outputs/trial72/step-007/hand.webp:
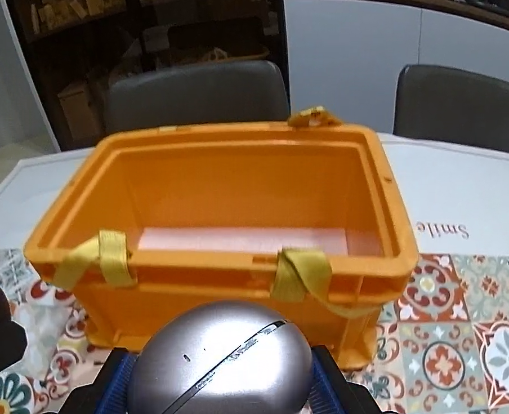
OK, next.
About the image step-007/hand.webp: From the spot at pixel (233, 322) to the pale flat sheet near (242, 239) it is 315 mm.
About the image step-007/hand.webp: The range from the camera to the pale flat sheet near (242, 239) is 413 mm.
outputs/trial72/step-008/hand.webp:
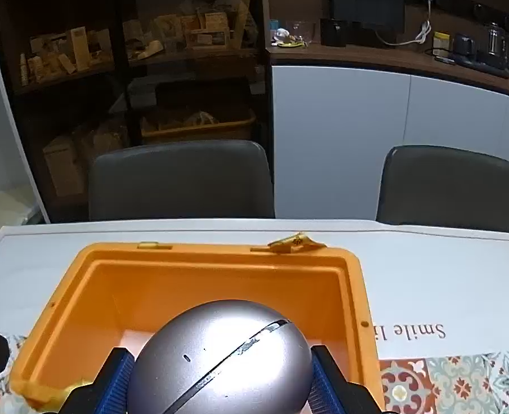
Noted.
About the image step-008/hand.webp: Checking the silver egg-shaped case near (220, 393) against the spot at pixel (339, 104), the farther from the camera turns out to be the spot at pixel (339, 104).
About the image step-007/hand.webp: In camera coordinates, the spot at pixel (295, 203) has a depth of 393 mm.
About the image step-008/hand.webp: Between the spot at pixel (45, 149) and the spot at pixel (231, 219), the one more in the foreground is the spot at pixel (231, 219).
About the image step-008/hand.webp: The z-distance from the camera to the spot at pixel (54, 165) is 1143 mm.
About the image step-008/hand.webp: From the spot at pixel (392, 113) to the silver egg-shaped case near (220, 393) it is 987 mm.
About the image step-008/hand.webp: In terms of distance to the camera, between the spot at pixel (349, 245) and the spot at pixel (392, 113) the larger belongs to the spot at pixel (392, 113).
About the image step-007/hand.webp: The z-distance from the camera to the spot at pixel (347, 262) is 203 mm.
